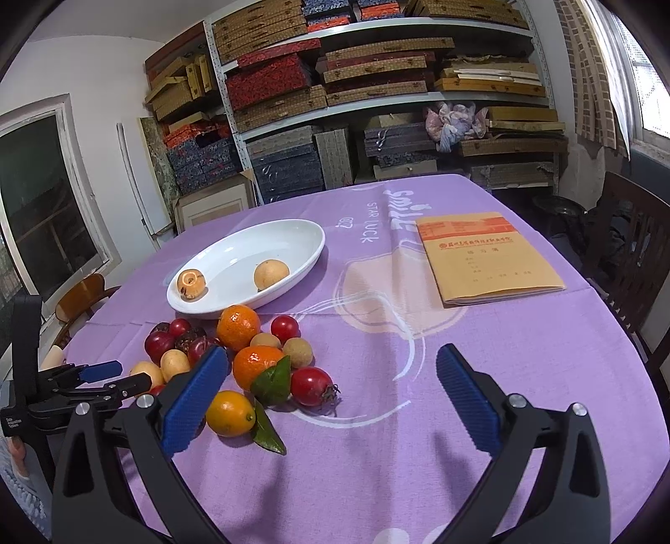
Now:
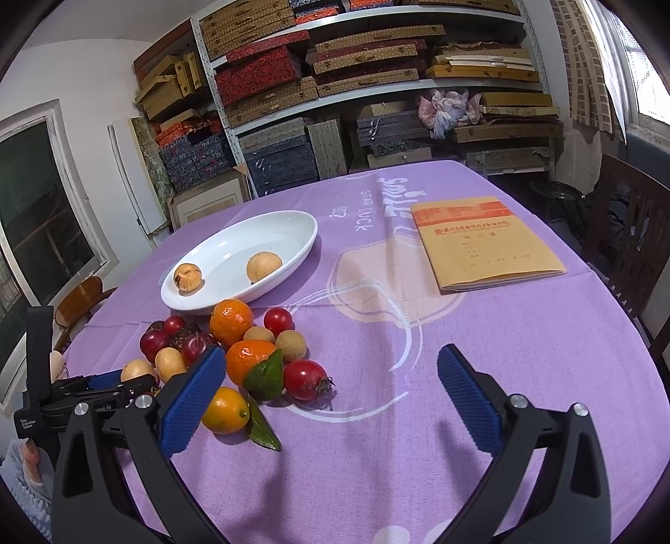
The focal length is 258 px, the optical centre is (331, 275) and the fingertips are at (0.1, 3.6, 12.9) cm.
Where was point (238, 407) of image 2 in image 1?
[245, 411]
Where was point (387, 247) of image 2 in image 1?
[392, 260]
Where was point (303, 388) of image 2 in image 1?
[310, 394]
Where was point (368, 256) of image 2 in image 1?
[374, 268]
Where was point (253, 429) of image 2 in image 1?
[258, 433]
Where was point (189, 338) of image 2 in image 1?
[195, 341]
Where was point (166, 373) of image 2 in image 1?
[170, 374]
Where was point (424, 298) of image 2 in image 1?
[428, 311]
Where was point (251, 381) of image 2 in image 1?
[257, 386]
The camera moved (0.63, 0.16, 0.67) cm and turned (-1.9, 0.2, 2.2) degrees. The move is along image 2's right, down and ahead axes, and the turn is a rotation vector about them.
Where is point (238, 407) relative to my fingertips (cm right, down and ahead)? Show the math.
Same point in image 1: (245, 411)
Lens distortion: too large to triangulate
Depth ≈ 15.5 cm
Right of the camera ≈ -6.5 cm
Down from the camera ≈ 9.3 cm
From the fingertips = (right, down, depth) − fingertips = (-6.5, 9.3, 15.5) − (0.1, 3.6, 12.9) = (-6.6, 5.7, 2.6) cm
Between the fingers? no
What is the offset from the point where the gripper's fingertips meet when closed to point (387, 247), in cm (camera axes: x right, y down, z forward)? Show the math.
Same point in image 1: (392, 260)
Lens distortion: small
Corrected for the turn = (392, 260) rotated by (1.9, -0.2, -2.2) degrees = (390, 249)
Disparity in x = 390 − 387 = 3 px, too small to triangulate
Depth ≈ 32.3 cm
Right of the camera ≈ 7.2 cm
Down from the camera ≈ -3.5 cm
From the fingertips = (right, down, depth) − fingertips = (7.2, -3.5, 32.3) − (0.1, 3.6, 12.9) = (7.1, -7.1, 19.4) cm
Between the fingers? no
